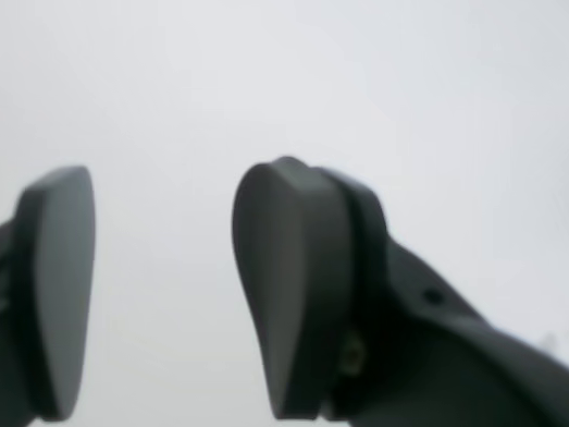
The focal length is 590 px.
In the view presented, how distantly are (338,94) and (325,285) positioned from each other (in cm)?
20.6

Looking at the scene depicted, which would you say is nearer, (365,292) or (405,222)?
(365,292)

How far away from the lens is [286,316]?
93mm

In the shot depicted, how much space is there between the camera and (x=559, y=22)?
0.293m

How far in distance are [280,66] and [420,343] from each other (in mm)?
217

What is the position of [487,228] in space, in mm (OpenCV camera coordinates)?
(88, 7, 280)

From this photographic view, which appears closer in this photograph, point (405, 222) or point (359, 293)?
point (359, 293)

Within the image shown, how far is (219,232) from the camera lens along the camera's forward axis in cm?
26.8

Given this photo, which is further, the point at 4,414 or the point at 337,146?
the point at 337,146

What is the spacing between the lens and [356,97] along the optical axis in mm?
281

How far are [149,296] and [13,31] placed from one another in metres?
0.144

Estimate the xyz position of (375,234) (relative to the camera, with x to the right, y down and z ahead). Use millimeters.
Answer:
(13, 3, 90)

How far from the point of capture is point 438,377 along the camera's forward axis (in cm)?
7.8

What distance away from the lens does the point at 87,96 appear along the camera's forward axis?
0.272 meters

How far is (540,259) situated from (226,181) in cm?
14.3

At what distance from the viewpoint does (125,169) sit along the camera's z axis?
0.269 metres

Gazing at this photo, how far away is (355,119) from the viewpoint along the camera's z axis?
28.0 centimetres

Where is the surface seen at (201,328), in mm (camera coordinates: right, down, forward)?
(-38, 52, 262)

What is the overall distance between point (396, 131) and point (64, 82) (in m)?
0.156

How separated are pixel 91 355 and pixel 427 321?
21.3cm

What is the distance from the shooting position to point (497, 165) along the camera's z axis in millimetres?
284
